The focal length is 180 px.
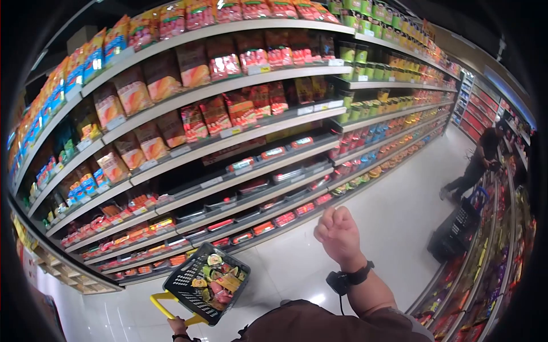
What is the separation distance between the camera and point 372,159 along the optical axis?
1557 mm

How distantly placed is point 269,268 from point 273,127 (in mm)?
1143

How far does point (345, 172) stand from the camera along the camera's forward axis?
143.1 centimetres

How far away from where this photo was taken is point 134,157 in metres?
0.596

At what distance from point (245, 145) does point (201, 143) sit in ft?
0.999

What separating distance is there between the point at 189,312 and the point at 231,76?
108.6 centimetres

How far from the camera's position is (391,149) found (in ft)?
5.367

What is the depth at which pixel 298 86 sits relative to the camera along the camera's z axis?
85.9 cm

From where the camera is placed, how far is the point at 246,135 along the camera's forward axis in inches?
28.84

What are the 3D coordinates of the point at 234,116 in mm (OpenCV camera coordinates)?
(-166, -251, 709)

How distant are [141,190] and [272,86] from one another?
84.3 centimetres

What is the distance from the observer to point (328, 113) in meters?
0.855

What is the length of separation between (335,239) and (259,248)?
125.3 centimetres

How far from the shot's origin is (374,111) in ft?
3.554

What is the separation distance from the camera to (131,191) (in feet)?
2.246

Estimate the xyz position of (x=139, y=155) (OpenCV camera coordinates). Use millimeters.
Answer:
(-592, -87, 610)

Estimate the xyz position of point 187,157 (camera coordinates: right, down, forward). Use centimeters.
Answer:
(-35.6, -7.4, 66.5)
